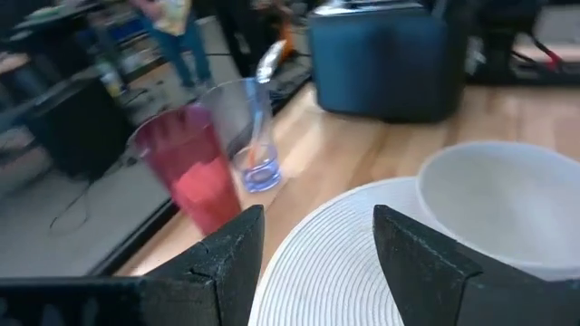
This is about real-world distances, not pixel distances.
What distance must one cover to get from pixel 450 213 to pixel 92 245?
195.6cm

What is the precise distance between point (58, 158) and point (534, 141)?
8.949 ft

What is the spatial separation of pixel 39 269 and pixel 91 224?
33.5cm

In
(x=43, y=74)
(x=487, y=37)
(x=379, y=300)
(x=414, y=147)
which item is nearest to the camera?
(x=379, y=300)

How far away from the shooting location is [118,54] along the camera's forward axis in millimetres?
3357

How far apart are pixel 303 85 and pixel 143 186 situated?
68.78 inches

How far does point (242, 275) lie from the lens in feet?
0.250

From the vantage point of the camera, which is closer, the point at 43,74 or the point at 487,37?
the point at 487,37

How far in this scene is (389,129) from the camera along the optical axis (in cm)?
48.9

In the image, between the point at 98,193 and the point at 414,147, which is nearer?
the point at 414,147

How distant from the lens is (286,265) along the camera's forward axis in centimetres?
33.0

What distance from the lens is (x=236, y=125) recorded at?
0.383 m

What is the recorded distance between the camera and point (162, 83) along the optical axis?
11.644 ft

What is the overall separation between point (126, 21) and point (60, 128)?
2.037m

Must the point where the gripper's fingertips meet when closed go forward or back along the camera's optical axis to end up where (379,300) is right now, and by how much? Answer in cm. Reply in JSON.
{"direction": "forward", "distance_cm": 16.8}

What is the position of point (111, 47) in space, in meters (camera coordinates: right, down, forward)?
(-2.025, -1.329, 3.258)

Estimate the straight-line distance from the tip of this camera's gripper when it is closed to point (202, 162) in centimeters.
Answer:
23.2

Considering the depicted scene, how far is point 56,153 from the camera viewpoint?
2129mm

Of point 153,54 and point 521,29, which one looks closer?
point 521,29

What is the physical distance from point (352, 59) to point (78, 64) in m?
3.371

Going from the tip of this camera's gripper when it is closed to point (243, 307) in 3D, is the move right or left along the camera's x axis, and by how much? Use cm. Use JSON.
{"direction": "left", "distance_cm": 2.3}

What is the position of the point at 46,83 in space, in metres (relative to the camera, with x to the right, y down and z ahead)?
(-2.189, -0.732, 2.583)

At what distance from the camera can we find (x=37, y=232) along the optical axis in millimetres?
1907

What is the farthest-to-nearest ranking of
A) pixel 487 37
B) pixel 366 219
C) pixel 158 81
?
pixel 158 81 → pixel 487 37 → pixel 366 219

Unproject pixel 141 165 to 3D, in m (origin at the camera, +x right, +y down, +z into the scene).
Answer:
(-1.173, -0.005, 2.275)

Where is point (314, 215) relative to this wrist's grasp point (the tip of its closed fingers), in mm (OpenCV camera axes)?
(17, 44, 268)

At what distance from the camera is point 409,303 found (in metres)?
0.080
